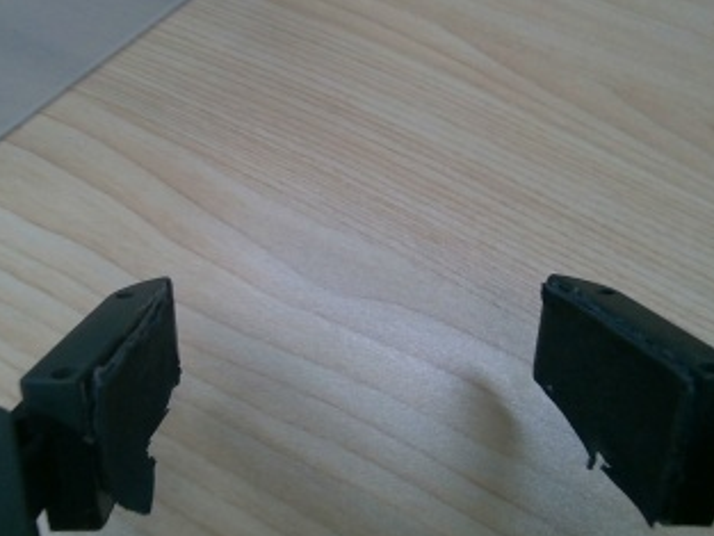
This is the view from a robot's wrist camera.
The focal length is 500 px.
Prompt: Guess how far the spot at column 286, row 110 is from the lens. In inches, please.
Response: I'd estimate 6.1 in.

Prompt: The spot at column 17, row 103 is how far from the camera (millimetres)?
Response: I'd estimate 147 mm.

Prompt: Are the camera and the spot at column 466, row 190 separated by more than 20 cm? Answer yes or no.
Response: no

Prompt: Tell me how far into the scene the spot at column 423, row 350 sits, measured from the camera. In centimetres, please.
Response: It's roughly 12.0 cm from the lens.

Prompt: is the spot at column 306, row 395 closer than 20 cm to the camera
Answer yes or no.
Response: yes

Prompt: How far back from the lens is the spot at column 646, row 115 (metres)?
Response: Depth: 0.165 m.

